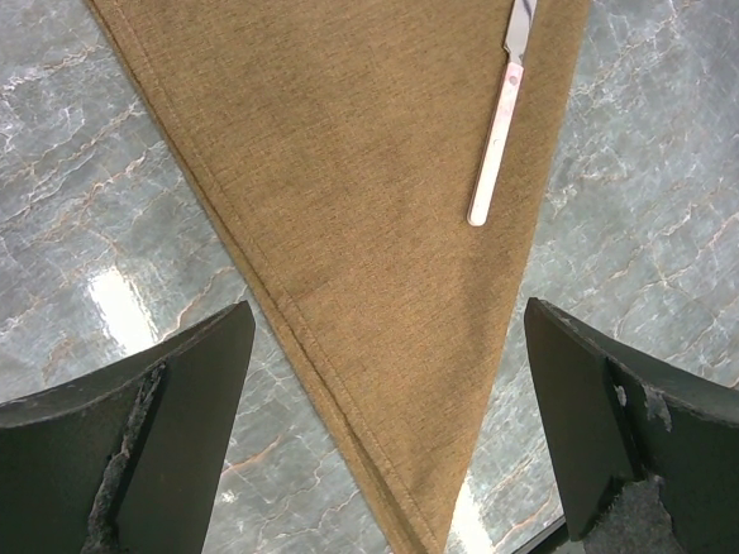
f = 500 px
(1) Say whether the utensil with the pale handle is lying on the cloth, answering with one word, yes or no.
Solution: Yes
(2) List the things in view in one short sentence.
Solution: A brown cloth, a knife-like utensil with a pale handle, a grey marbled surface and two dark gripper fingers are in view.
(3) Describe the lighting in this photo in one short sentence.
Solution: The scene is evenly and brightly lit, with a few glossy reflections on the grey surface.
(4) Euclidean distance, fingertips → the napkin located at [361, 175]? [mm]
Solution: 178 mm
